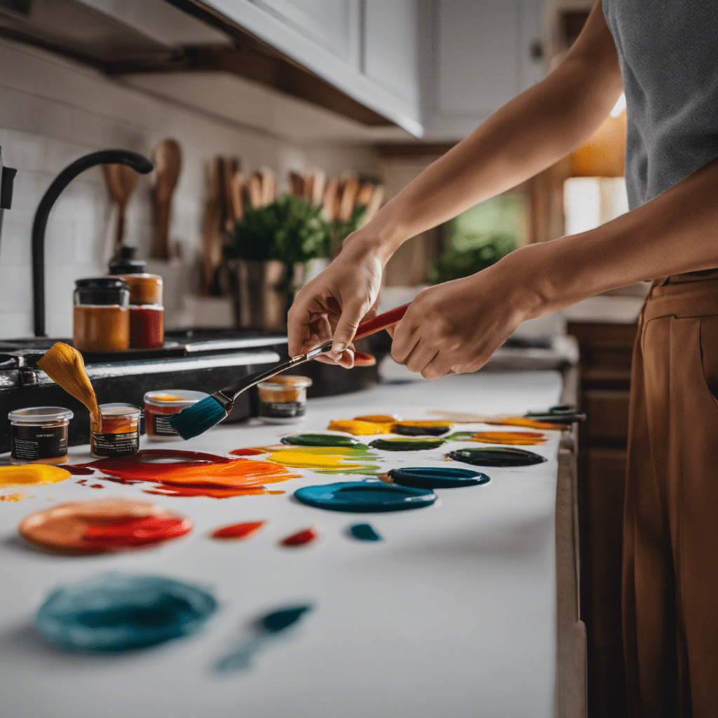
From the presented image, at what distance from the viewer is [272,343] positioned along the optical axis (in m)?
1.20

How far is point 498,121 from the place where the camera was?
93 centimetres

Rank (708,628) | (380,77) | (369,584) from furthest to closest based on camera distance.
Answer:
1. (380,77)
2. (708,628)
3. (369,584)

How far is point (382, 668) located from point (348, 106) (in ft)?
5.45

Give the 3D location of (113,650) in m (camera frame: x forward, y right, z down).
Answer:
(0.33, -0.12, 0.14)

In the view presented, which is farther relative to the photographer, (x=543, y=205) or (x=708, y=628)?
(x=543, y=205)

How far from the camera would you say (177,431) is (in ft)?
2.60

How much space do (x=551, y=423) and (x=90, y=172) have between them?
1.01m

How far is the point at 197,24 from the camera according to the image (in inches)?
46.8

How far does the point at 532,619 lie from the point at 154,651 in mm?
199

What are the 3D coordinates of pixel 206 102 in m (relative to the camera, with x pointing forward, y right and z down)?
(1.68, -0.37, -0.62)

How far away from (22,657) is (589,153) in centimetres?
314

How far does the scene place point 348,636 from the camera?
1.17ft

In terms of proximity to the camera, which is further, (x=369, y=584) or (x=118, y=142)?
(x=118, y=142)

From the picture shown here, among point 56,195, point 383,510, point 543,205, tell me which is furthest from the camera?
point 543,205

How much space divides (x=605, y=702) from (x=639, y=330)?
3.44 feet

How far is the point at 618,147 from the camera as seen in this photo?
9.92 ft

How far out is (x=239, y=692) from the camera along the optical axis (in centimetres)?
30

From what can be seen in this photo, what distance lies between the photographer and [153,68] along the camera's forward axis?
54.9 inches

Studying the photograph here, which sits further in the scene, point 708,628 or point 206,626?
point 708,628

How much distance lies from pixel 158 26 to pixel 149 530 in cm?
100

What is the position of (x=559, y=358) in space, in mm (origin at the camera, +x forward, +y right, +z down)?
(1806, 522, -1)

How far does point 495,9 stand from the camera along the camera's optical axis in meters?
2.13
